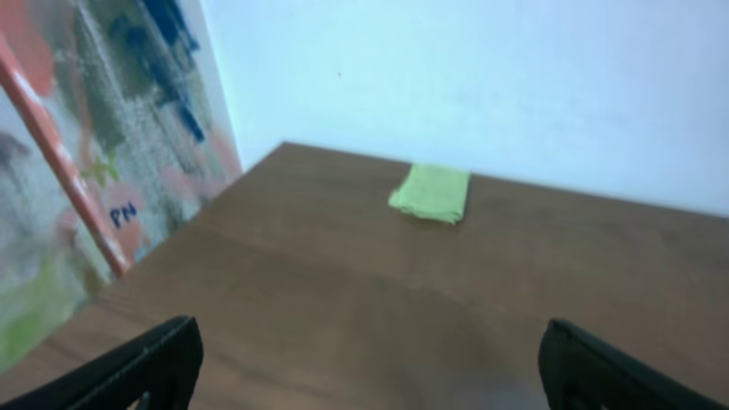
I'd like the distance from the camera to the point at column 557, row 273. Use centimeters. That's 56.0 centimeters.
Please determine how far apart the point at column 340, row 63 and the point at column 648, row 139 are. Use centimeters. Around 61.6 centimeters.
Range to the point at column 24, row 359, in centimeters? That's 46.9 centimeters.
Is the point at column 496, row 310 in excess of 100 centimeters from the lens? no
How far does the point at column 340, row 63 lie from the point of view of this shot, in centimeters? Its depth is about 80.5 centimeters.
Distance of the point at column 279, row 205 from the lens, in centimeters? Roughly 72.0 centimeters.
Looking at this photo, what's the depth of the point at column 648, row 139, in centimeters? Estimated at 66.0 centimeters.
